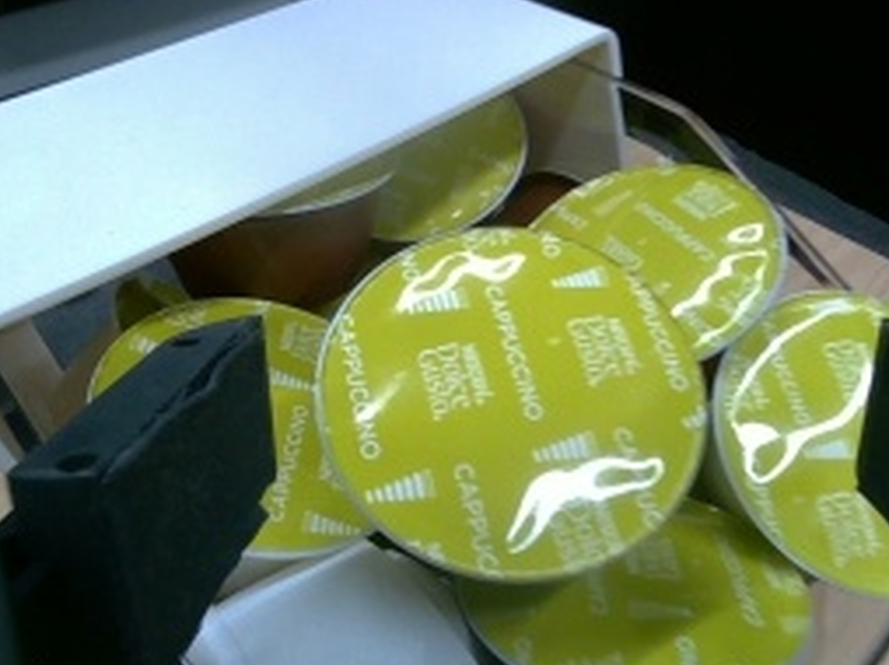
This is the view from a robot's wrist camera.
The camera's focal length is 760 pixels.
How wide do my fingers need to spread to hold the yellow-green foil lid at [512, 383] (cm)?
5.2 centimetres or so.
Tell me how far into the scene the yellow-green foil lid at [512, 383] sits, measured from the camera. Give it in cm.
The camera is 10.3 centimetres from the yellow-green foil lid at [512, 383].
